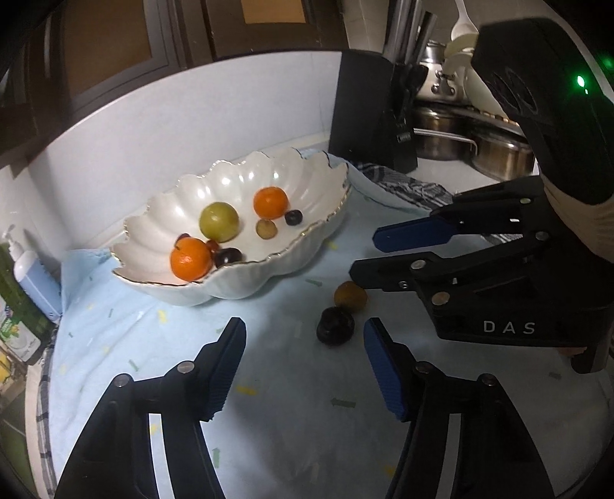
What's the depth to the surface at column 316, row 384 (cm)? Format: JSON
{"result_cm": 14.1}
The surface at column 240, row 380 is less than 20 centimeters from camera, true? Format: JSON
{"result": true}
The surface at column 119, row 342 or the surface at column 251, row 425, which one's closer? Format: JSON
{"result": "surface at column 251, row 425"}
